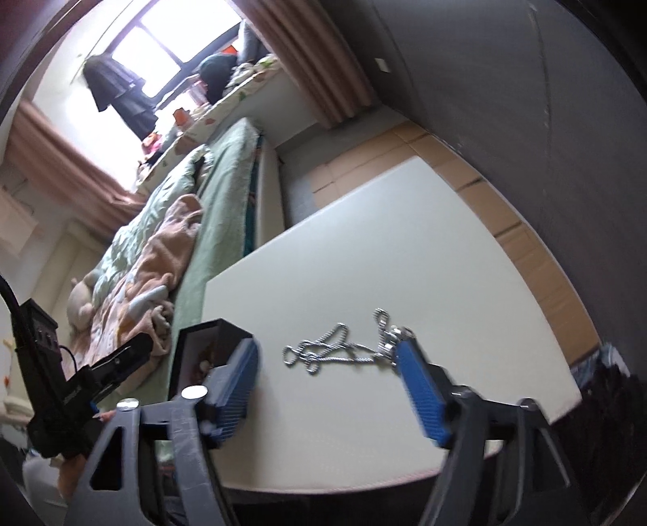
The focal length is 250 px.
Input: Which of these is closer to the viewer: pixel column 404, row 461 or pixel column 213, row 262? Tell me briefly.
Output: The nearer one is pixel column 404, row 461.
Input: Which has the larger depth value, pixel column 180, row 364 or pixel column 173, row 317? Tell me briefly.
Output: Looks like pixel column 173, row 317.
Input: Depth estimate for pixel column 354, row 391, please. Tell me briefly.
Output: That's 0.219 metres.
